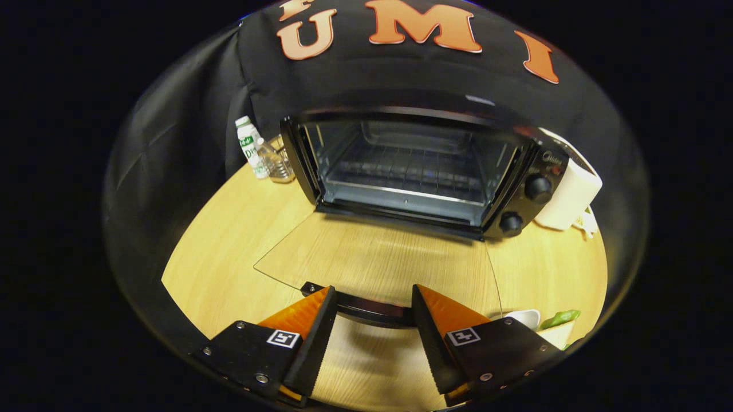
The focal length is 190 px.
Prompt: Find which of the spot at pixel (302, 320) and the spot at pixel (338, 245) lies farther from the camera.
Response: spot at pixel (338, 245)

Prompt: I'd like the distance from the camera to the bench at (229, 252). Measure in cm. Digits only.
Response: 26.8

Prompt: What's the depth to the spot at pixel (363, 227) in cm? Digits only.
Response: 26.8

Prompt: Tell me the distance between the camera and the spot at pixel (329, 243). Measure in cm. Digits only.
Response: 25.8

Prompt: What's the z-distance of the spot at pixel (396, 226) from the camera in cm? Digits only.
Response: 26.3

